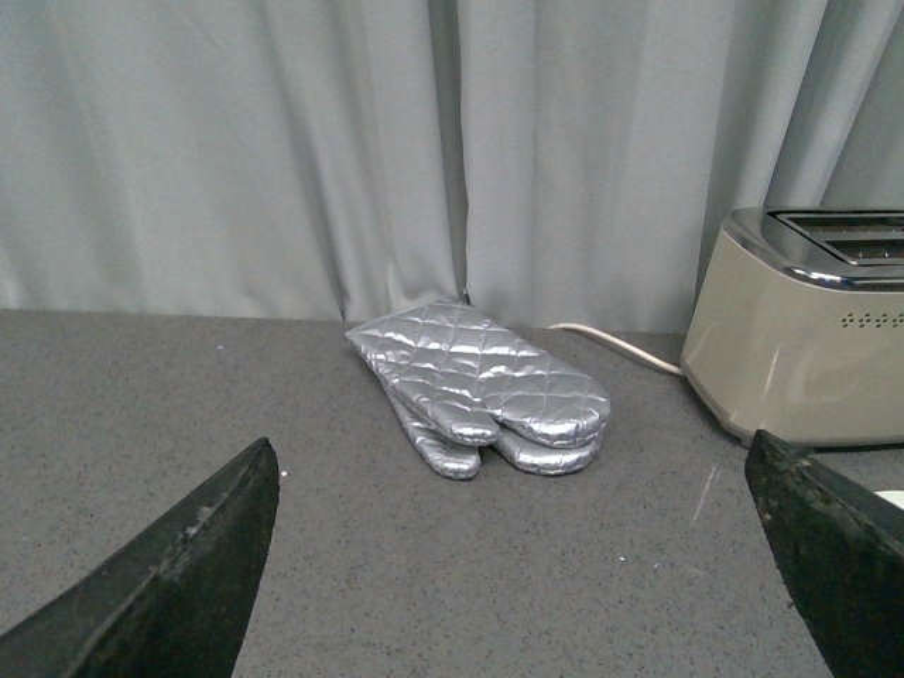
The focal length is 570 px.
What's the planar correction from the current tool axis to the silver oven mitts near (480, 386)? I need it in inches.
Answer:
Move 0.7 inches to the right and 9.1 inches down.
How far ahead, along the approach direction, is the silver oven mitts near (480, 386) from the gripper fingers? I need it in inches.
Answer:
I'd say 14.3 inches.
